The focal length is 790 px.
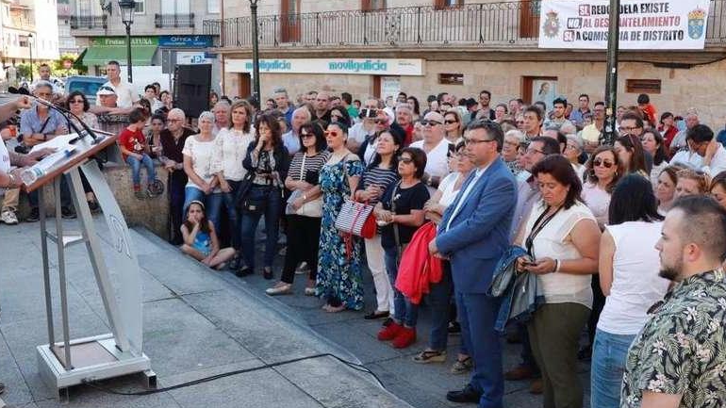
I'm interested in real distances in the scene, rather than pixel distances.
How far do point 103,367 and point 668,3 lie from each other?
536 inches

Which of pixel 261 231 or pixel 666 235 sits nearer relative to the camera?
pixel 666 235

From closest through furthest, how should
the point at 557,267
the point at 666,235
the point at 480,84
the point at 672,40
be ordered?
the point at 666,235 → the point at 557,267 → the point at 672,40 → the point at 480,84

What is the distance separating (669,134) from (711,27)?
3670mm

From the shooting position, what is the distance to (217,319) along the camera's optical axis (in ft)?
19.3

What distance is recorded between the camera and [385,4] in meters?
22.8

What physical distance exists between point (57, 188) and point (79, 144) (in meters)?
0.27

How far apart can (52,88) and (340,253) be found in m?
5.51

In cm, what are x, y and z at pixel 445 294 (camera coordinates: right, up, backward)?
(64, -71, -619)

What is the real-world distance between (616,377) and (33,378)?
3.30m

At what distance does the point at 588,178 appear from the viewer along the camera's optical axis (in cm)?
626

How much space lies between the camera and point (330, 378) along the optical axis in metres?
4.81

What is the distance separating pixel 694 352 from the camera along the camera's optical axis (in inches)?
96.8

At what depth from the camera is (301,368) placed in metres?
4.94

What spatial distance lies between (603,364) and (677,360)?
1554 mm

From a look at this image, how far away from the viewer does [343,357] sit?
5350mm

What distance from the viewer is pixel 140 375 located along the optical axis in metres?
4.61

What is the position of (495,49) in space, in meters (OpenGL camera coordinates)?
(3.18, 3.71, -18.99)

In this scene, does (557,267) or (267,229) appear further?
(267,229)

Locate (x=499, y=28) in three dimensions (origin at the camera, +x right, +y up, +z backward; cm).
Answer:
(332, 428, -1930)

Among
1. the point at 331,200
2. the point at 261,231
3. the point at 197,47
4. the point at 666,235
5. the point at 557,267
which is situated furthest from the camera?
the point at 197,47

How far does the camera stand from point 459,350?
6477 millimetres
